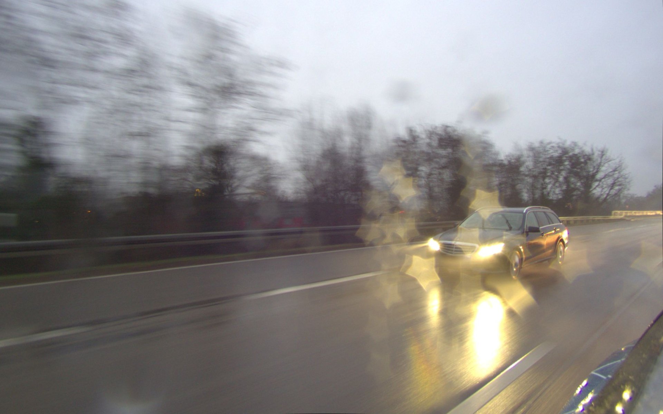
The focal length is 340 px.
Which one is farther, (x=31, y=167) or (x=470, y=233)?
(x=31, y=167)

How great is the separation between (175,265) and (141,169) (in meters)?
3.81

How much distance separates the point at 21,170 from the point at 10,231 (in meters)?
1.54

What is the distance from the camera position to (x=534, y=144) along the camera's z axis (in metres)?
34.0

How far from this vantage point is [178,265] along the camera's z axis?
8350 mm

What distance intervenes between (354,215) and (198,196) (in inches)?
380

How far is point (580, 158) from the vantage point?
37.3 metres

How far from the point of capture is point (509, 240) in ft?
22.8

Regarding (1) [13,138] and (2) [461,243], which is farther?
(1) [13,138]

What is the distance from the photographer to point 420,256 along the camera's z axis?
10.1 m

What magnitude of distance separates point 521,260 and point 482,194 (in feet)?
76.9

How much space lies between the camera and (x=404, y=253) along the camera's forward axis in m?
10.7

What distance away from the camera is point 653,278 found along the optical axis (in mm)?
7113

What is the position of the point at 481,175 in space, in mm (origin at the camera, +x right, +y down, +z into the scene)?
(11530, -1962, 25541)

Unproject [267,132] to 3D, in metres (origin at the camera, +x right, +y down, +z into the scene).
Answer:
(-2.92, -3.28, 16.64)

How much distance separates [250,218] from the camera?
13368 mm

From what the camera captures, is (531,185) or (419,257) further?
(531,185)

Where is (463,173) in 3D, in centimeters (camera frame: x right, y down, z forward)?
(932, -194, 2342)

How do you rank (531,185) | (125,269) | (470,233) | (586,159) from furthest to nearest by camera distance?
(586,159) > (531,185) > (125,269) > (470,233)

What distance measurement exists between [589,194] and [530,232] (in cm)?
4568

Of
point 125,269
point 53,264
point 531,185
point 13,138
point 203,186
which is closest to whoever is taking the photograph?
point 125,269

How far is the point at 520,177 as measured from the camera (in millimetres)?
32938

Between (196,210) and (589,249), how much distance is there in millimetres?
13548
